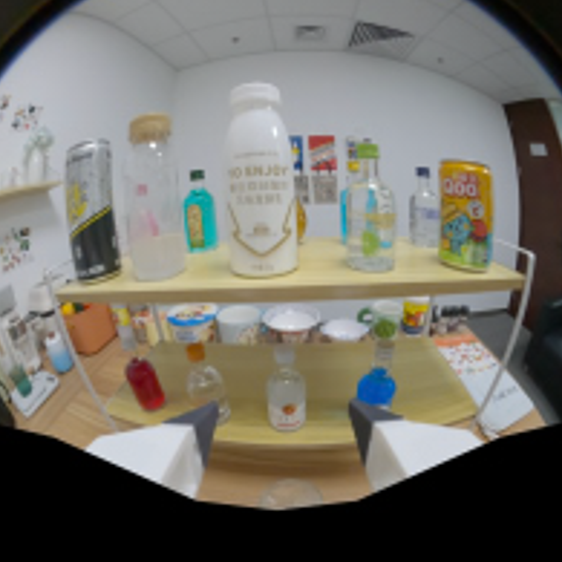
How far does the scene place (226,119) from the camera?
172.0cm

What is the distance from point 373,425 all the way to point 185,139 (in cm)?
228.3

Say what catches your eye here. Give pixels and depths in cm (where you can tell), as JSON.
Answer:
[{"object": "red bottle", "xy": [142, 381], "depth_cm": 23.6}, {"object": "glass", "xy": [206, 381]}, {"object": "two-level wooden rack", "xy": [321, 266], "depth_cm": 20.1}, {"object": "small clear bottle", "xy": [425, 208]}, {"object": "white wall shelf", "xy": [21, 191]}, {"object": "green cap", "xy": [370, 151], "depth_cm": 16.1}]

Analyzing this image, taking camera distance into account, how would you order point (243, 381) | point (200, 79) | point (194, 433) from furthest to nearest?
1. point (200, 79)
2. point (243, 381)
3. point (194, 433)

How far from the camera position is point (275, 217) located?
166 millimetres

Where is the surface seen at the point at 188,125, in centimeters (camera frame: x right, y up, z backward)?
(-78.0, 133.6, -174.4)

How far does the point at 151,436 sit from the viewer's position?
74 millimetres

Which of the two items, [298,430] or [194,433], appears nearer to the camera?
[194,433]

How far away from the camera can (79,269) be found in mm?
186

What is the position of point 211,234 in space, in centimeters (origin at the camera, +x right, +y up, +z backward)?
(-8.4, 5.6, -29.4)

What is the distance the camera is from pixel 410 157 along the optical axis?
170.9 cm

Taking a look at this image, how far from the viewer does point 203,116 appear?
1.715 m

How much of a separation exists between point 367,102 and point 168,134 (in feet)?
6.980

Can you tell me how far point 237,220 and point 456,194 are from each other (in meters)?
0.173

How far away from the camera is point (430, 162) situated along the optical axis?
1.702 meters

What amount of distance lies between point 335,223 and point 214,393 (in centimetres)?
186.6

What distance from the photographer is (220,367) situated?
346 millimetres

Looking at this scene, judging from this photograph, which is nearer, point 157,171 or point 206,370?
point 157,171
